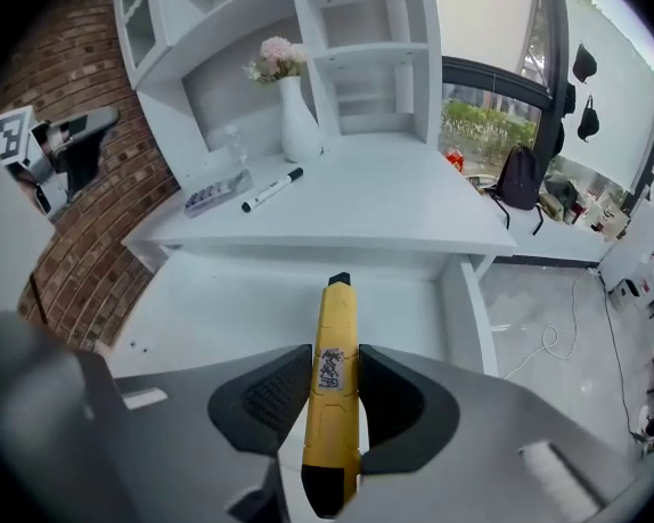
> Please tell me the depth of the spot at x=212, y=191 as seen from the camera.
~0.296 m
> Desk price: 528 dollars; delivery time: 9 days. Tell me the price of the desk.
The desk price is 528 dollars.
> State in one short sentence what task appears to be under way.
A gripper is holding a yellow and black object over an open white drawer, perhaps to put it in or take it out.
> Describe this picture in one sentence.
A gripper holds a yellow and black object in front of a white desk with an open drawer, a vase of flowers and a marker on top, with a brick wall on the left and a window and a dark backpack on the right.
